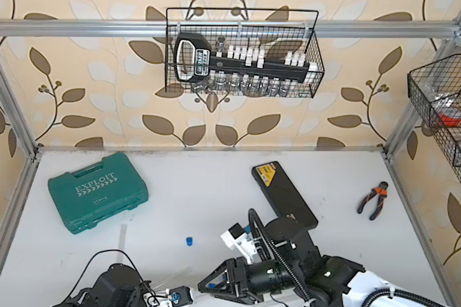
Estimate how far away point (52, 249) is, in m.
1.013
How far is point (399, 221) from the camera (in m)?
1.057
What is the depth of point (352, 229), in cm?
104.1
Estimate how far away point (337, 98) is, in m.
1.113
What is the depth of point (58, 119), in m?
1.182
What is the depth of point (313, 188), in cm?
112.0
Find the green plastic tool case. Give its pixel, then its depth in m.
(85, 196), 1.048 m
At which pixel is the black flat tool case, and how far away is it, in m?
(277, 189), 1.107 m
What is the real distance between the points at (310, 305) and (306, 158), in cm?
70.9
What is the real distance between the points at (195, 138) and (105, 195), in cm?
36.9
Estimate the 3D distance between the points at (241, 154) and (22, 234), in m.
0.701
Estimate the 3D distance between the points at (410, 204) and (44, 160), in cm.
114.9
